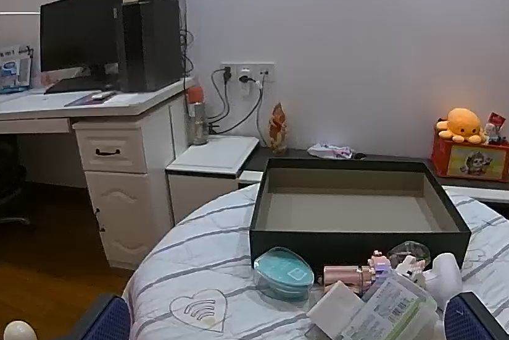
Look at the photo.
Q1. will need to grip the teal round container, how wide is it
A1. 7.2 centimeters.

Q2. How far is the teal round container from me, looking through this camera?
A2. 41.2 centimeters.

Q3. Give me the direct distance from the dark shallow box @ (325, 209) to the teal round container @ (284, 276).
A3. 21.4 centimeters.

